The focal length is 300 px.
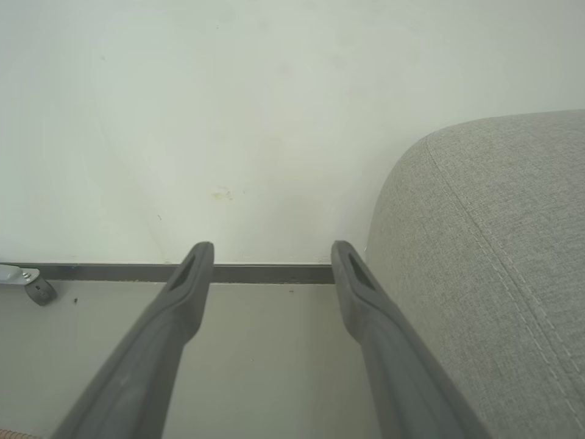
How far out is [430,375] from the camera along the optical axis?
63mm

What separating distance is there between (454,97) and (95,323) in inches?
27.75

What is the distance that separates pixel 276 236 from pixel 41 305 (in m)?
0.54

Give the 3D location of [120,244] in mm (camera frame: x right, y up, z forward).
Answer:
(-343, -49, 588)

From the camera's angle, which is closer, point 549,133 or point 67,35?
point 549,133

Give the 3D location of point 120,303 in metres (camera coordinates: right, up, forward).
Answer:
(-0.355, -0.174, 0.596)

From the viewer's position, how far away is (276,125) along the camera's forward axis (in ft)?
1.37

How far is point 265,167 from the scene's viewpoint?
1.495 ft

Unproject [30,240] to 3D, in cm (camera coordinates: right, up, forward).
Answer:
(-55.9, -4.4, 61.2)

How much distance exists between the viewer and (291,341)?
0.49 metres

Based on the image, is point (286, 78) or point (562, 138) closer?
point (562, 138)

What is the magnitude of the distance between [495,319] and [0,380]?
73.5cm

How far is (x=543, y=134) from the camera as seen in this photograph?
9.64 inches

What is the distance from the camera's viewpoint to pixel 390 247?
0.29 m

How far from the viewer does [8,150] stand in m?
0.49

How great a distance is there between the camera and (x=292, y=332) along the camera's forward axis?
508mm

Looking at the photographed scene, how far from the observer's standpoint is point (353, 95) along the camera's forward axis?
1.257ft

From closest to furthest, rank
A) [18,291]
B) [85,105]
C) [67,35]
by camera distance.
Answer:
[67,35], [85,105], [18,291]

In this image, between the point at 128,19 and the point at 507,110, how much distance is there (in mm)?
469

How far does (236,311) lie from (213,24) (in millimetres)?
447

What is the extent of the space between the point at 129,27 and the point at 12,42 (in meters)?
0.18

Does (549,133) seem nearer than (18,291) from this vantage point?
Yes

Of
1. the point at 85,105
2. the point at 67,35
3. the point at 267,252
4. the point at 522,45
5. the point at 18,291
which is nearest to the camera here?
the point at 522,45
